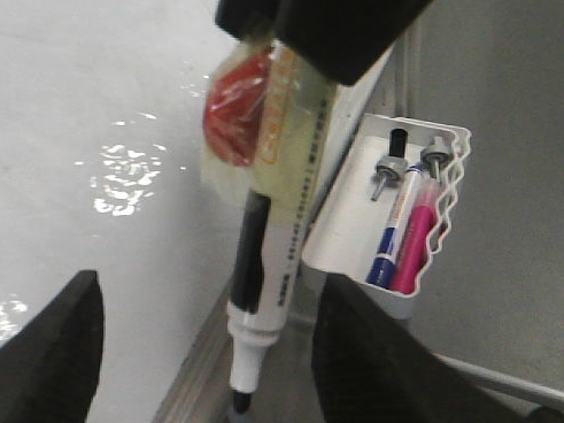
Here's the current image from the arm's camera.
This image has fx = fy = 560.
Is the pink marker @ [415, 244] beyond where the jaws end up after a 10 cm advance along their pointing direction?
yes

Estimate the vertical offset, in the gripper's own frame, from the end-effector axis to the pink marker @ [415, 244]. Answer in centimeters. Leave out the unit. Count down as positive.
14.7

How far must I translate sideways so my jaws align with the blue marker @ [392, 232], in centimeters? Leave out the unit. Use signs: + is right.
14.8

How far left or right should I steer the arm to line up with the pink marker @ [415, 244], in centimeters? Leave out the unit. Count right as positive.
16.1

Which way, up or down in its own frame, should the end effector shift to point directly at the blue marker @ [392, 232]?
down

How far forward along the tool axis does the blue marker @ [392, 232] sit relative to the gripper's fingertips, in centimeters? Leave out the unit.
29.7

